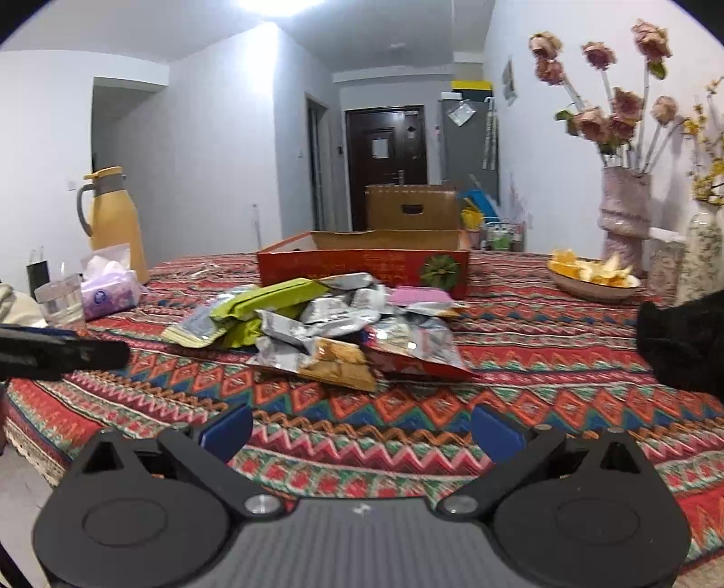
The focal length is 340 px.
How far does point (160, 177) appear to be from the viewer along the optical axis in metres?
2.97

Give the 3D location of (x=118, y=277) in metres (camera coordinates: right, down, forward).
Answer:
(-0.471, -0.096, 0.516)

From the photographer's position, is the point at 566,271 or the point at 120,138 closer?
the point at 566,271

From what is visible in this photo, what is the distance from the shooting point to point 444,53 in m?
3.06

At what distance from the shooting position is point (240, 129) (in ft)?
8.57

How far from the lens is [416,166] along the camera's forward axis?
4459 millimetres

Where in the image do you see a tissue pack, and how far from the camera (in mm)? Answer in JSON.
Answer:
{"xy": [109, 289], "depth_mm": 495}

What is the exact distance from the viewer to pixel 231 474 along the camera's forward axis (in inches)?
2.52

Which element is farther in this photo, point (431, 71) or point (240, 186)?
point (431, 71)

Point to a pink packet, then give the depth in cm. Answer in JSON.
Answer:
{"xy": [419, 296], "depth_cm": 39.8}

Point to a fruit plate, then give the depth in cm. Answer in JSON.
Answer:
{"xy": [593, 275], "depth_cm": 43.7}

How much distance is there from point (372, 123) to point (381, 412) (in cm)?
507.0

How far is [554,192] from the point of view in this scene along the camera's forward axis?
1.34m

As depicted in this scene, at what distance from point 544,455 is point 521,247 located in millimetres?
2226

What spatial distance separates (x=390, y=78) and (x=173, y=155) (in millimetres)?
3177

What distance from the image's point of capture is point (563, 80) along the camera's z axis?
47.4 centimetres

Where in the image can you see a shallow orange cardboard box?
[362, 266]

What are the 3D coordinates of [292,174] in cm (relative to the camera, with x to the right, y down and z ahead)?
(-71.6, -152.1, 307.3)

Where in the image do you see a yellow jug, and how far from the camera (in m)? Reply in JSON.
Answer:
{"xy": [116, 216], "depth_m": 0.595}

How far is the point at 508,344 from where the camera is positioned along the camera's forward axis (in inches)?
13.04

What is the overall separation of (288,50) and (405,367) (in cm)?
376.4
